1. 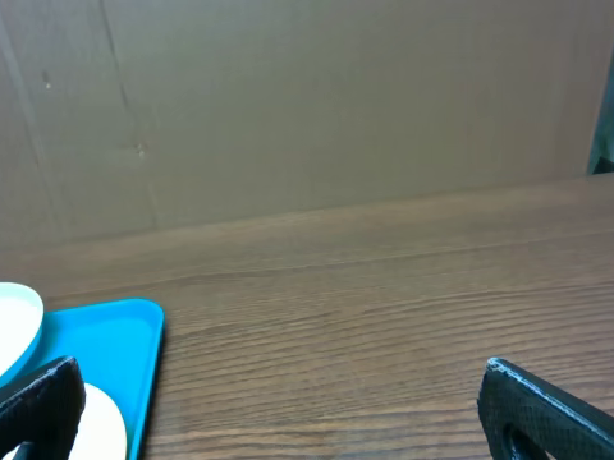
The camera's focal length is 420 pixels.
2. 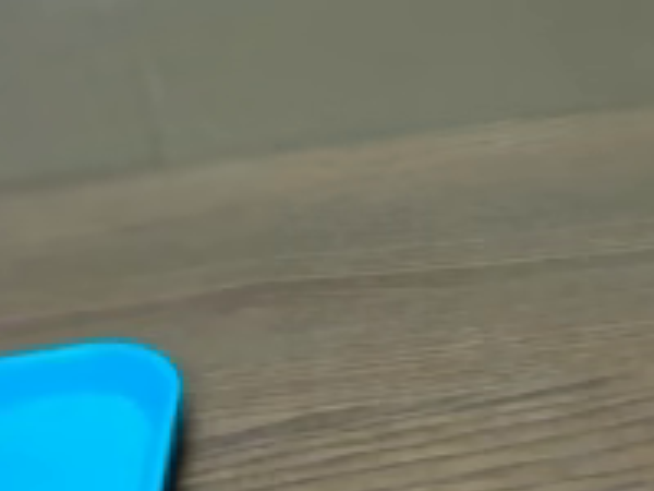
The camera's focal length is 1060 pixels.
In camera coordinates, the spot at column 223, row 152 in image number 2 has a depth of 66.5 centimetres.
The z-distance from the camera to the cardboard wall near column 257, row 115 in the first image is 58.0 centimetres.
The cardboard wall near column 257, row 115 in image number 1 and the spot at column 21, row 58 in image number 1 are 32.1 centimetres apart.
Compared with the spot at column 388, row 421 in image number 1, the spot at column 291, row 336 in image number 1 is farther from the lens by 8.8 centimetres.
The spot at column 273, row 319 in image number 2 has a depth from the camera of 48.7 centimetres.
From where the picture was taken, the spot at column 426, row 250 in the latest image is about 51.7 centimetres away.
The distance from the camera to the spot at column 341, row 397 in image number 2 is 42.9 centimetres.
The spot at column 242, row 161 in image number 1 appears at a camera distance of 60.7 centimetres.
